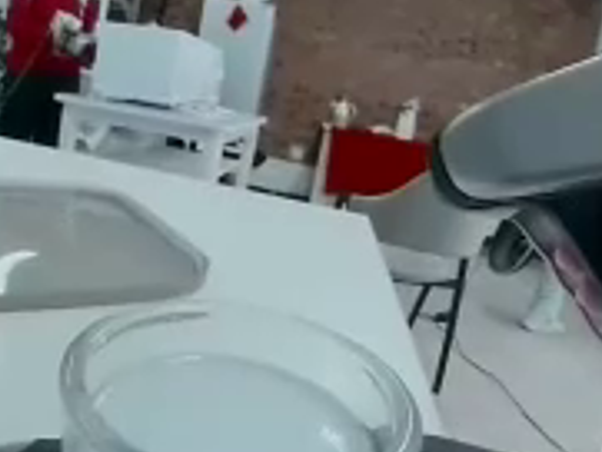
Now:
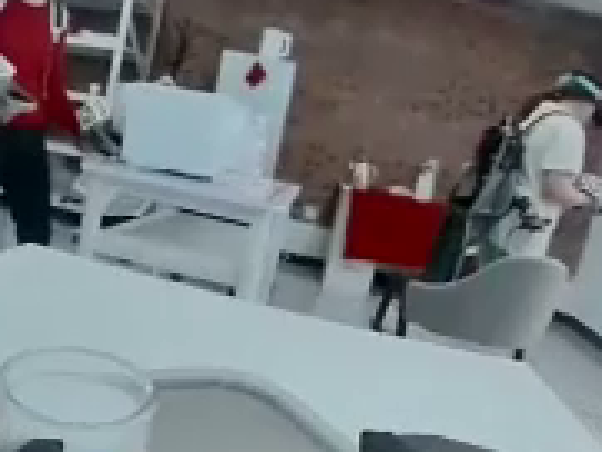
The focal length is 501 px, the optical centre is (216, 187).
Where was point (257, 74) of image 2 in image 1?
[238, 18]
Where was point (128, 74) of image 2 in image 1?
[113, 19]
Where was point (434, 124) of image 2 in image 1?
[416, 65]
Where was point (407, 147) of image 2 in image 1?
[390, 88]
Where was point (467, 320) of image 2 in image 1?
[402, 229]
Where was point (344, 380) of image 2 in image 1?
[182, 202]
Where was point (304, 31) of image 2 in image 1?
out of view
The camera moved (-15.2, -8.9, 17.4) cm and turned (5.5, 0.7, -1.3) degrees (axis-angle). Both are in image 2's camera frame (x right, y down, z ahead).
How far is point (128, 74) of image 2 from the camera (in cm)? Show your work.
Same point in image 1: (113, 19)
Lens distortion: too large to triangulate
Depth by eye ≈ 400.9 cm
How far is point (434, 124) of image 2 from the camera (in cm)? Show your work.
Same point in image 1: (416, 65)
Lens distortion: too large to triangulate
Depth by eye ≈ 377.7 cm
